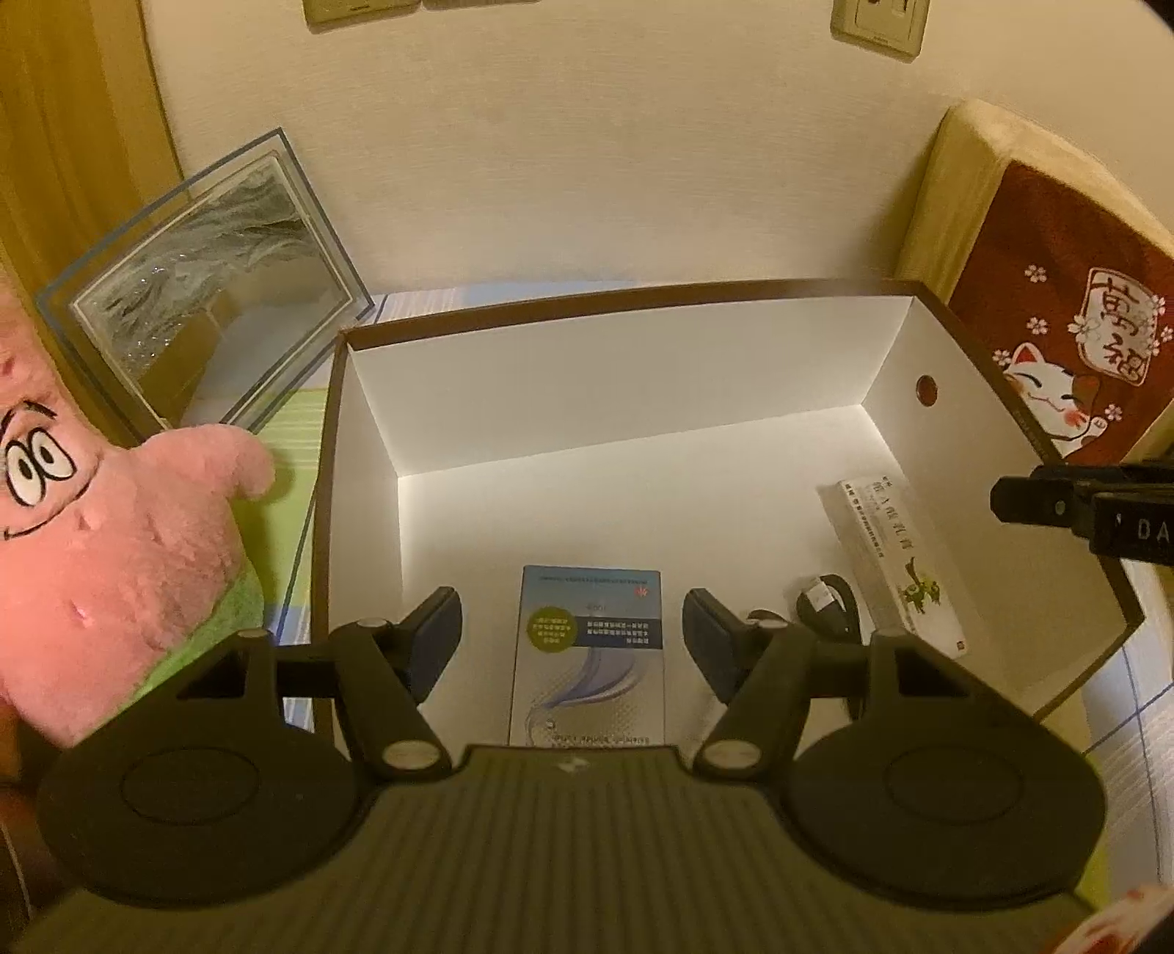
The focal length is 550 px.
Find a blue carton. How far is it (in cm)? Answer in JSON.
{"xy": [588, 654], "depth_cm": 22.6}
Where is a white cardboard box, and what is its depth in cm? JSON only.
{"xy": [624, 382], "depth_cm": 30.2}
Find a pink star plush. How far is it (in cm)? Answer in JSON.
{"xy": [111, 529], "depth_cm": 15.9}
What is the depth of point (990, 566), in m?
0.257
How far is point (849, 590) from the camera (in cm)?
26.5
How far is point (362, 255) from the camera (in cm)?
41.6
